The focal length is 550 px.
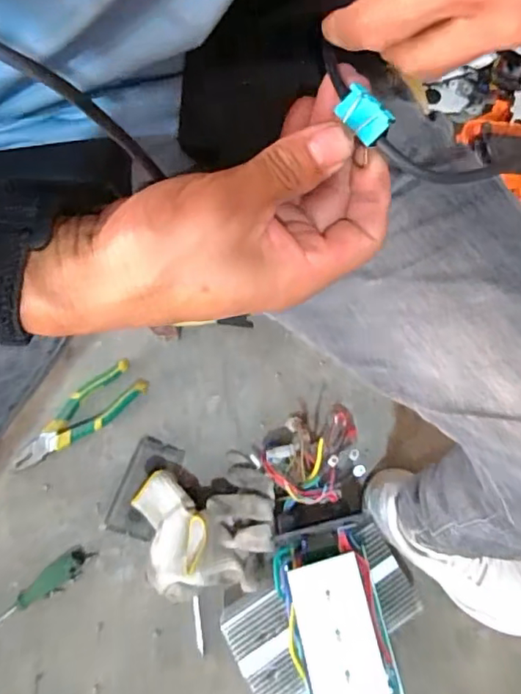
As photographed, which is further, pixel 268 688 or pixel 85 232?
pixel 268 688

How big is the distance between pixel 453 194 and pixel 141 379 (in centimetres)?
58.1

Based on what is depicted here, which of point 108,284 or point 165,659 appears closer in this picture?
point 108,284

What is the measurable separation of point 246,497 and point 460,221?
1.705 feet

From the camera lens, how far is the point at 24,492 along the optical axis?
2.599ft

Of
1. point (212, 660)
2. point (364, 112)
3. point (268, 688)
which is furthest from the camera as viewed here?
point (212, 660)

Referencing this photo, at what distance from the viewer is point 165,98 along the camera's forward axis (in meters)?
0.272

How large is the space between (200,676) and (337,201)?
700mm

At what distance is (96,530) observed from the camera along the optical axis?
2.562 ft

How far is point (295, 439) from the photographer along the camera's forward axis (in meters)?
0.786

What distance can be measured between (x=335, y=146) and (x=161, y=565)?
0.635m

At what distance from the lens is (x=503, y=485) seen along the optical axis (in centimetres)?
35.1

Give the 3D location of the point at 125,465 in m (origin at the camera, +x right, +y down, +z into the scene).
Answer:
(-0.181, 0.158, 0.790)

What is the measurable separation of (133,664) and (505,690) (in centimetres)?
46.6

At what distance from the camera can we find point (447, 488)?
1.720 ft

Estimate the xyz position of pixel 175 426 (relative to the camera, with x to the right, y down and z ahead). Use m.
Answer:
(-0.117, 0.108, 0.793)

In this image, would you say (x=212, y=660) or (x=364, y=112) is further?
(x=212, y=660)

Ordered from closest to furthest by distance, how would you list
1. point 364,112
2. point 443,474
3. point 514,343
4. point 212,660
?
point 364,112 < point 514,343 < point 443,474 < point 212,660

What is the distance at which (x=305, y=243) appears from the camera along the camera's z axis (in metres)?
0.222

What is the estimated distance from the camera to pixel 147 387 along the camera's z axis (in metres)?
0.798

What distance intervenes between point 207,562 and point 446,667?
0.331 meters

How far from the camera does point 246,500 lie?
2.386 ft

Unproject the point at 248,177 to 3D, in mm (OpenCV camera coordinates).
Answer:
(-5, -66, 207)
